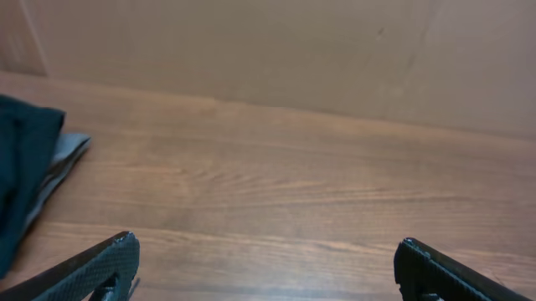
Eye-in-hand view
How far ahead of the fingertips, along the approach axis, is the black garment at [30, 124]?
26.7cm

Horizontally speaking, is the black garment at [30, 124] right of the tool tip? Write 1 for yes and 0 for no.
0

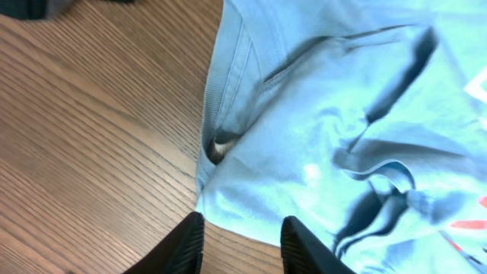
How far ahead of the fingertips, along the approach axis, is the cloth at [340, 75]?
10.3cm

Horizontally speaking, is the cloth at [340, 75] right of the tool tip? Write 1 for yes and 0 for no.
1

